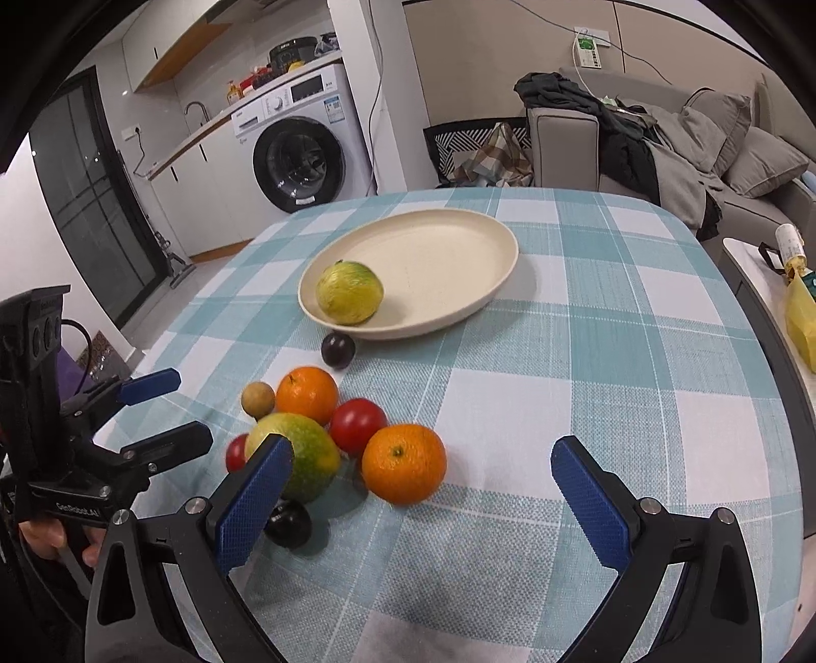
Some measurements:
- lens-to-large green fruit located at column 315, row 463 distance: 14 cm
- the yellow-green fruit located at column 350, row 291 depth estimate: 23 cm
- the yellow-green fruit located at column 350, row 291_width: 5 cm
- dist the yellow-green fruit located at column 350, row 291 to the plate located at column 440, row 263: 11 cm
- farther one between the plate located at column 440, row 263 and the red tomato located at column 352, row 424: the plate
